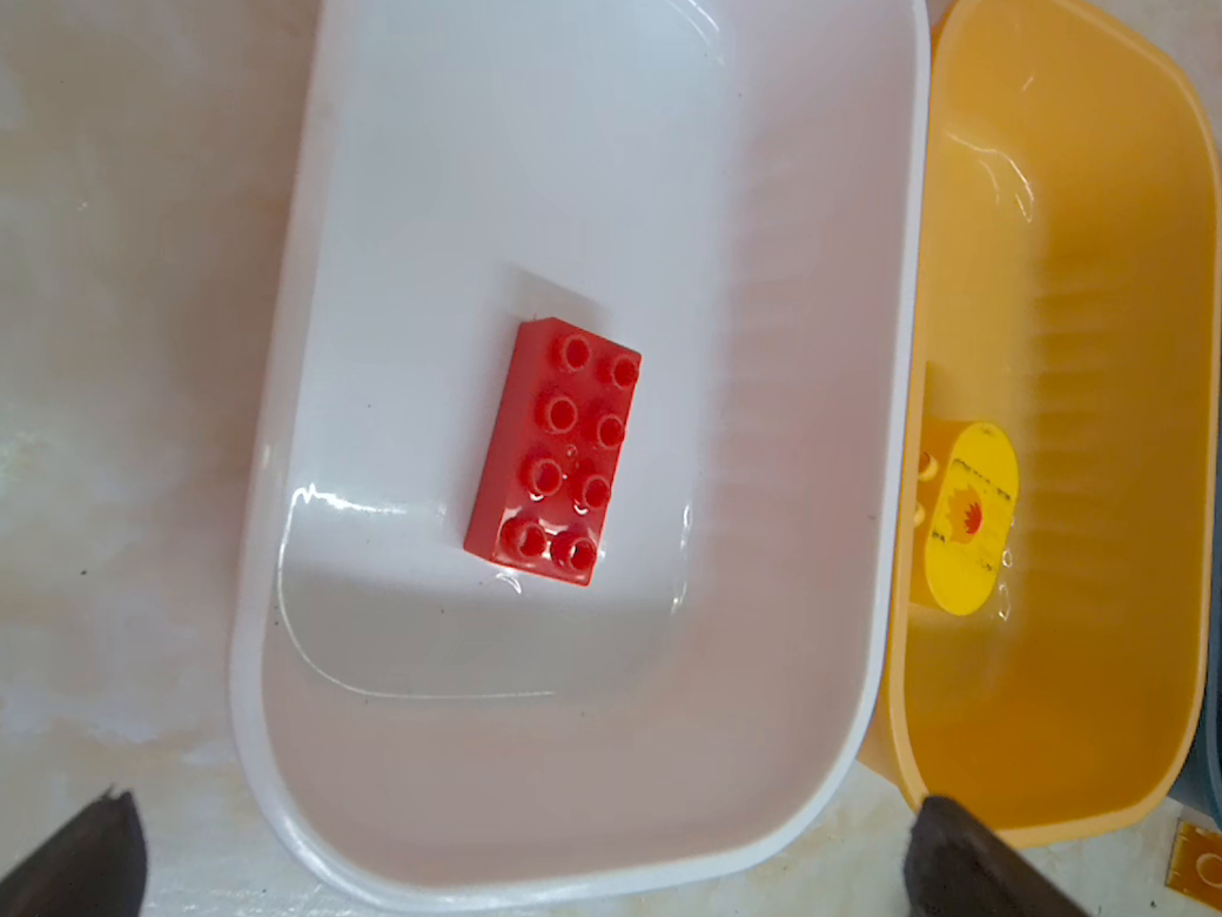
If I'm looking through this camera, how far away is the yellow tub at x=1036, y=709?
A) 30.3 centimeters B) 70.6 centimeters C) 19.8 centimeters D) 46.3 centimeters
A
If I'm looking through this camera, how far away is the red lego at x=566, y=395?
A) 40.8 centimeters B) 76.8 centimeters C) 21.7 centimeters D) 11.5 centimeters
C
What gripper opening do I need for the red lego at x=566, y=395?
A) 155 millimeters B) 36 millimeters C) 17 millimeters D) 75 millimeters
B
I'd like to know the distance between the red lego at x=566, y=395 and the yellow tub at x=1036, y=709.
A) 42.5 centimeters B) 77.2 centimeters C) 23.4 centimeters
C
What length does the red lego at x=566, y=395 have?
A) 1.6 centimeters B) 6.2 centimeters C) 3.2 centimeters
B
